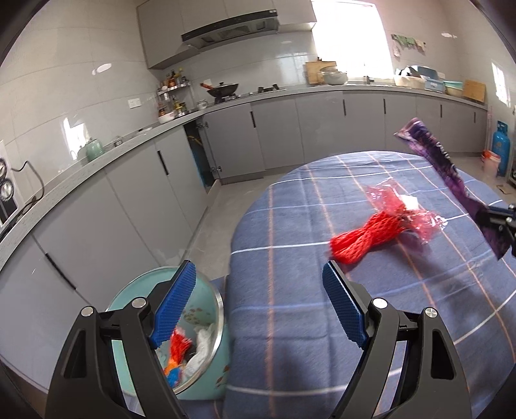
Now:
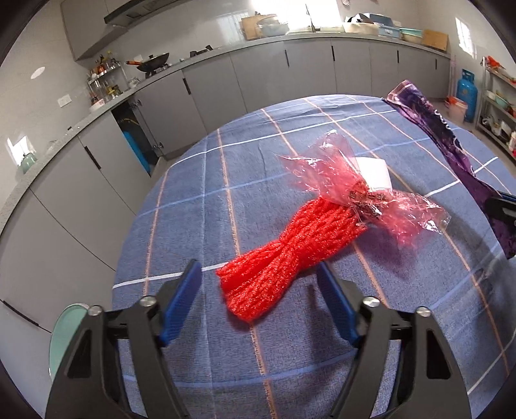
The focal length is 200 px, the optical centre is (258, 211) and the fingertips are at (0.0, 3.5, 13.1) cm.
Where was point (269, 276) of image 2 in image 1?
[360, 242]
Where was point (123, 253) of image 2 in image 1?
[243, 232]
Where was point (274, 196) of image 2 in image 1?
[352, 212]
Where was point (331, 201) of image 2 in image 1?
[387, 213]
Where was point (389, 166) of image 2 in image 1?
[419, 203]
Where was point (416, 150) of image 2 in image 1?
[439, 194]
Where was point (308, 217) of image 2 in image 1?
[376, 219]
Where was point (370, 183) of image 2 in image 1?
[407, 206]
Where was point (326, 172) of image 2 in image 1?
[386, 198]
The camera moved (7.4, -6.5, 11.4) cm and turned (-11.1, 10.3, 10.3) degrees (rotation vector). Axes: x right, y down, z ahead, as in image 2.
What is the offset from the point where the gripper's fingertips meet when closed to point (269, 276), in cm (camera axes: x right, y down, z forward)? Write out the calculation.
Match in image 1: (360, 242)
Lens distortion: significant, but it mostly cancels in the depth
With the camera's turn undone = (360, 242) rotated by (11.1, -10.3, -10.3) degrees = (318, 188)
Disparity in y = 188 - 276 = -88 px
Pixels from centre = 188 - 211 = -23 px
Depth = (focal length * move down - pixels from centre * move ahead) / disparity = (200 * (-6.5) - (-23) * 11.4) / (-88) = (-1300 - (-262.2)) / (-88) = -1037.8 / (-88) = 11.8 cm
Right of the camera ≈ 0.7 cm
Down from the camera ≈ 4.0 cm
Offset = (right, down, depth) - fingertips = (0.7, 4.0, 11.8) - (0.0, 3.5, 13.1) = (0.7, 0.5, -1.3) cm
Between the fingers? yes
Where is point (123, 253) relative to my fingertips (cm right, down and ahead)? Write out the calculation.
Match in image 1: (243, 232)
Lens distortion: too large to triangulate
Depth by eye ≈ 18.2 cm
Right of the camera ≈ -15.1 cm
Down from the camera ≈ 4.7 cm
Offset = (right, down, depth) - fingertips = (-15.1, 4.7, 18.2) - (0.0, 3.5, 13.1) = (-15.1, 1.2, 5.1) cm
Between the fingers? no
